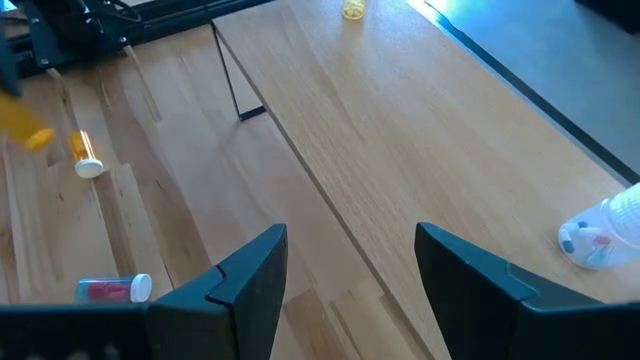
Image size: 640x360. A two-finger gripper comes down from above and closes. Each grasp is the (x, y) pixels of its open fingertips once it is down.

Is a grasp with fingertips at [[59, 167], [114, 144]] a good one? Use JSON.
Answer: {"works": true}

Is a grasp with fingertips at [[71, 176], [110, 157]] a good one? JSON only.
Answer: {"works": true}

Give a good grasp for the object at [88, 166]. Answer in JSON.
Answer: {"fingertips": [[68, 162], [105, 149]]}

